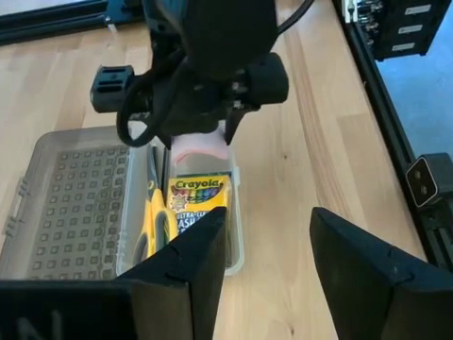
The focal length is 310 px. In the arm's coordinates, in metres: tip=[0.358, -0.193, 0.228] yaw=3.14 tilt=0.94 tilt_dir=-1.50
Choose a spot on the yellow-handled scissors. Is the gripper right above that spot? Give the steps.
Yellow-handled scissors: at (155, 212)
Where the gripper would land: (275, 322)
Error right in the image ≈ -0.123 m
Error up in the image ≈ 0.104 m
Image right, in the arm's axes = (cos(yaw), sin(yaw)) = (cos(3.14), sin(3.14)) = (-1.000, 0.002)
Image up, in the arm's axes = (-sin(yaw), cos(yaw)) = (-0.002, -1.000)
Move = error right × image right + error up × image up = -0.123 × (-1.000, 0.002) + 0.104 × (-0.002, -1.000) = (0.123, -0.104) m
Target = tip + move = (0.358, -0.193) + (0.123, -0.104) = (0.481, -0.297) m
Length of the move = √(0.123² + (-0.104)²) = 0.161 m
Lined up (within 0.02 m)? 0.161 ≥ 0.02, so no
